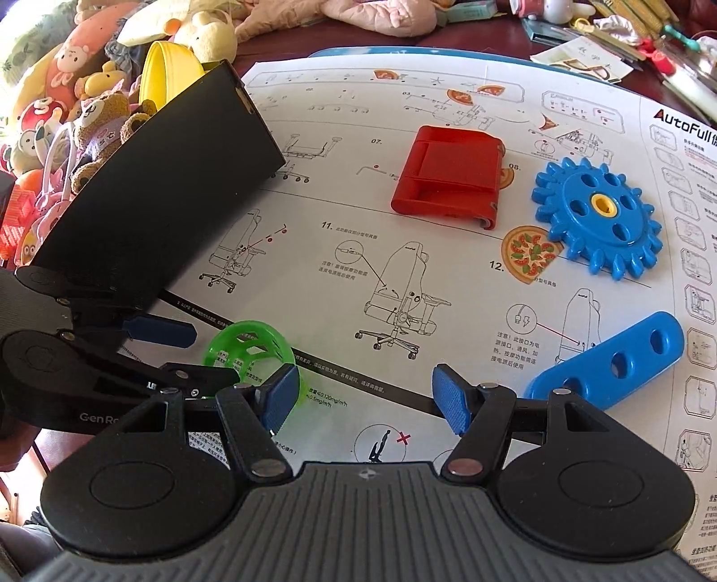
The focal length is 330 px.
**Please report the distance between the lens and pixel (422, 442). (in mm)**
178 mm or so.

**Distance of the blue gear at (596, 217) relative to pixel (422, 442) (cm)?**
I'd say 20.5 cm.

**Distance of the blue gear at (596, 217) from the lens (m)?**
It's about 0.211 m away.

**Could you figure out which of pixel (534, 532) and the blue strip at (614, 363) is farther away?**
the blue strip at (614, 363)

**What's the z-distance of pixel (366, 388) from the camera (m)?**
The camera is 0.198 m from pixel (366, 388).

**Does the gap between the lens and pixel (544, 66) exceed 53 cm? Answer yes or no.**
no

